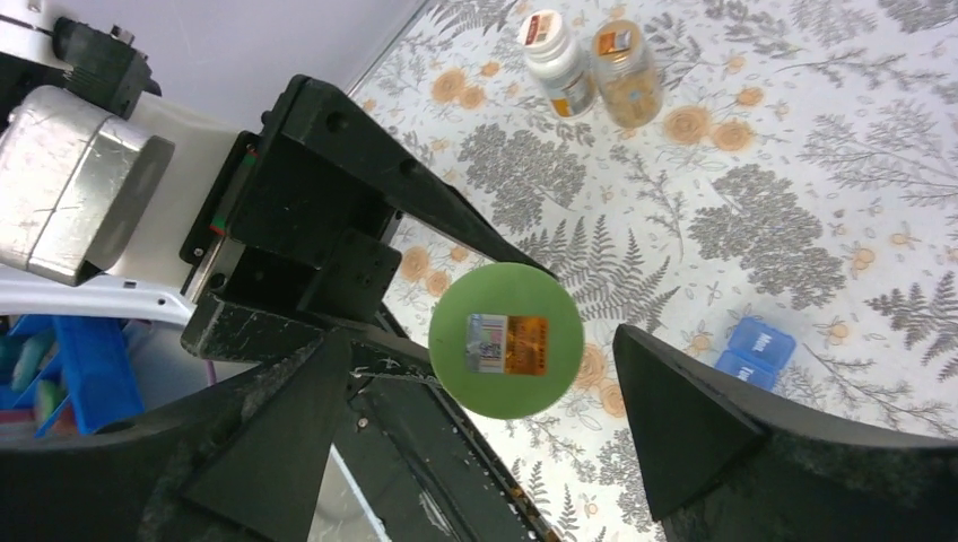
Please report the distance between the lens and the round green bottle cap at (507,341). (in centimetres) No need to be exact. Around 15 cm
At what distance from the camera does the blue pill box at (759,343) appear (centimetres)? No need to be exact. Around 36 cm
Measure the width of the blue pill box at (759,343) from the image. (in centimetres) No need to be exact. Around 3 cm
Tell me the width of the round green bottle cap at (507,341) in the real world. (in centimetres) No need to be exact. Around 5 cm
